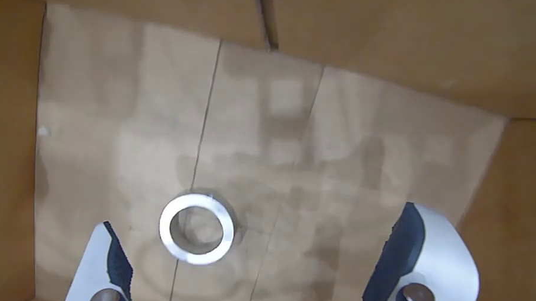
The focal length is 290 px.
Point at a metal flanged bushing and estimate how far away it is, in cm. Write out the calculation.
Position in the image: (185, 249)
Opposite edges: (159, 229), (235, 229)
Apparent size = 235 - 159 = 76 px
True size ~ 5.0 cm
Depth = focal length * true size / apparent size = 290 * 5.0 / 76 = 19.1 cm
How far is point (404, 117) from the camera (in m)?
0.174
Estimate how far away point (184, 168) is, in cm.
19.8
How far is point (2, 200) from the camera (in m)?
0.182
